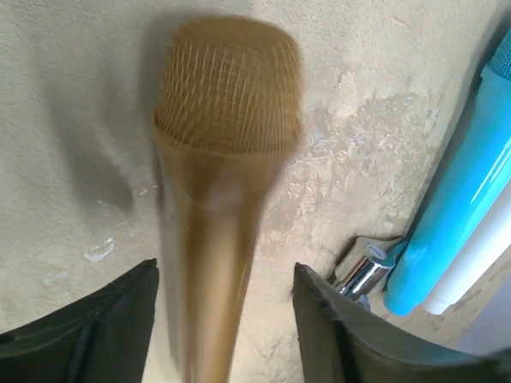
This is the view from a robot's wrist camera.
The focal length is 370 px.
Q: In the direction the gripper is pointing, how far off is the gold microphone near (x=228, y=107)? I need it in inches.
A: Roughly 1.0in ahead of the tips.
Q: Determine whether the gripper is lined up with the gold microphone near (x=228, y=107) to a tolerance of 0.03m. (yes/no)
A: No.
